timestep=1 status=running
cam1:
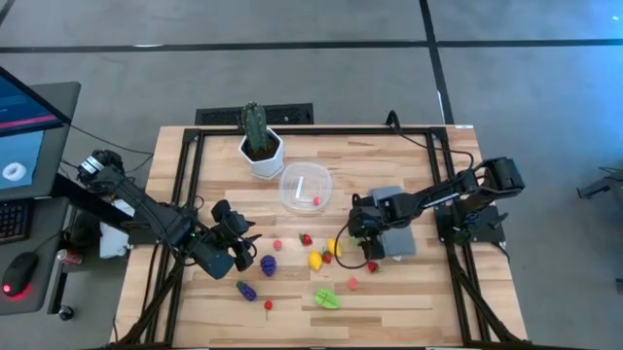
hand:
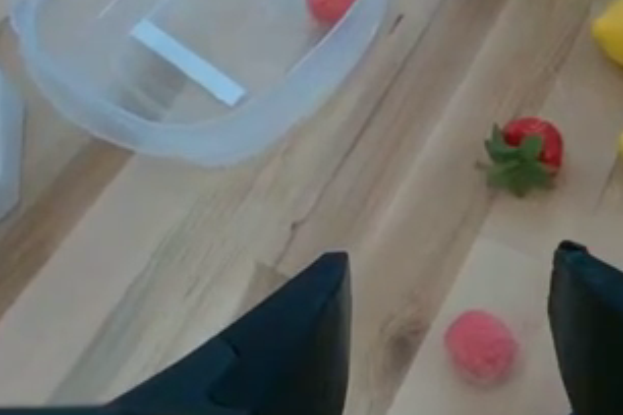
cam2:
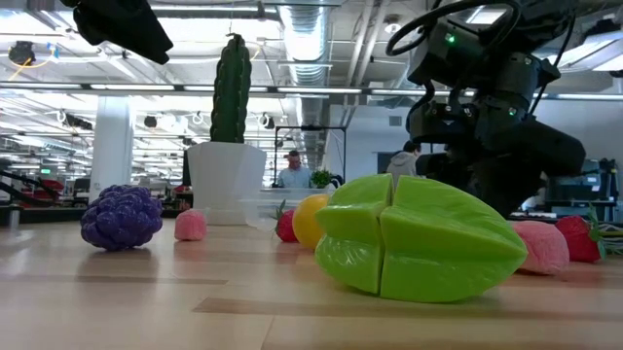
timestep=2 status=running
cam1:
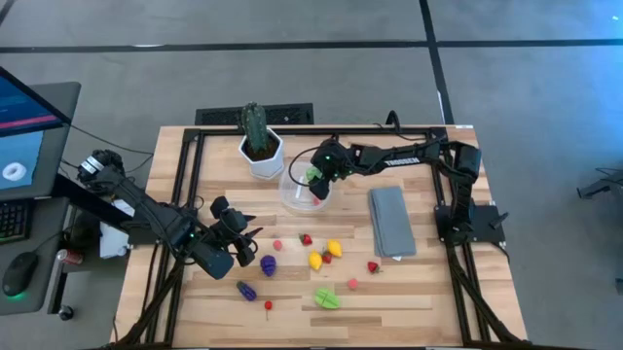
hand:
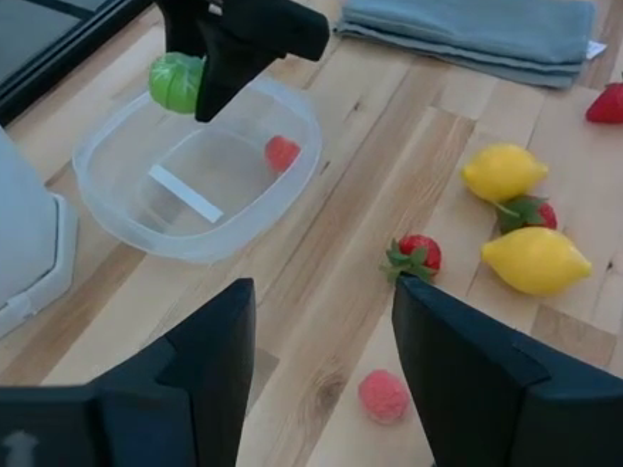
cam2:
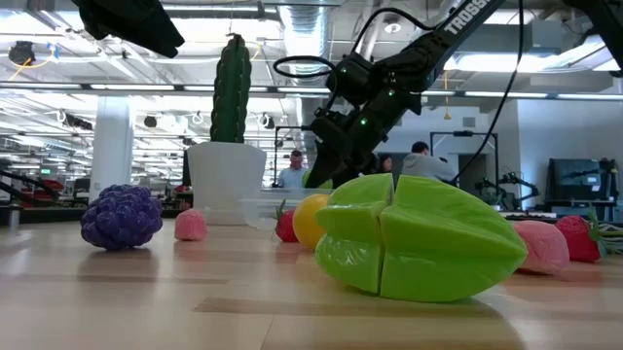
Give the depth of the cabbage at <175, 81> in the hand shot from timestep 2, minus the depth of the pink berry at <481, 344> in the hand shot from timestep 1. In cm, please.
6.4 centimetres
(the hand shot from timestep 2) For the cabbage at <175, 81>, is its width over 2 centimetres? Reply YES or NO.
YES
